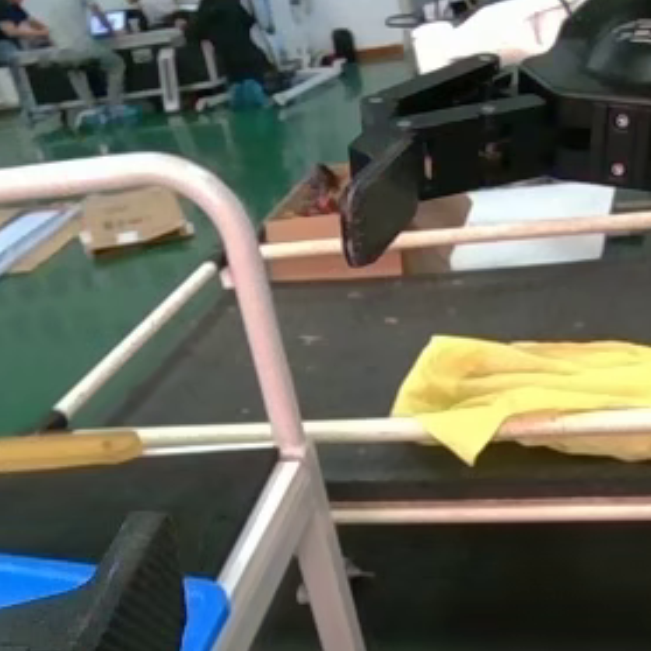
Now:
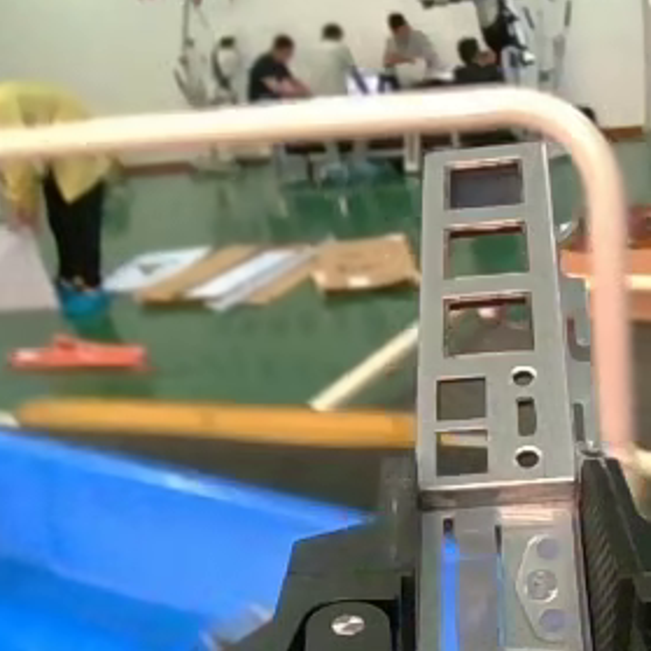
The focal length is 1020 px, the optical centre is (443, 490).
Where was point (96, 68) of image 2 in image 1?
out of view
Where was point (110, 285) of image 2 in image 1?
out of view
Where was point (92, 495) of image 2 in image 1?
out of view
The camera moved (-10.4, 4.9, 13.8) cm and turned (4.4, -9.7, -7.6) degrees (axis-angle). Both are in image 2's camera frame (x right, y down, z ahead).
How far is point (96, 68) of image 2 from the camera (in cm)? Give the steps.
Same point in image 1: out of view, so can't triangulate
Depth ~ 679.1 cm
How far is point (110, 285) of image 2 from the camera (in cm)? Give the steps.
Same point in image 1: out of view, so can't triangulate
Depth ~ 523.6 cm
